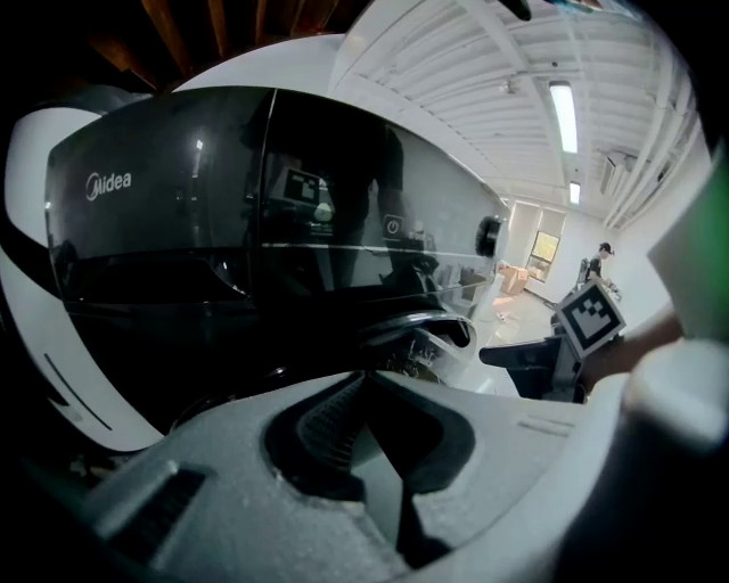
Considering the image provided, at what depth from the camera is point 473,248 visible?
192 millimetres

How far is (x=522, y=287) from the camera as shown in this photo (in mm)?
3552

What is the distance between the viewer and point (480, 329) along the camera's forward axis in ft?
6.604

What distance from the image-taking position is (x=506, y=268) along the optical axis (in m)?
3.444

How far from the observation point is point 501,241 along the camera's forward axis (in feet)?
0.670

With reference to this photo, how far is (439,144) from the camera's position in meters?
2.898

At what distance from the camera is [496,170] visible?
305.7cm

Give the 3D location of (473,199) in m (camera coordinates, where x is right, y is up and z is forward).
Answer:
(0.122, 0.098, 0.161)

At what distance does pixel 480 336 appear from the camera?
188.2 centimetres

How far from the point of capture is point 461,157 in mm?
3172
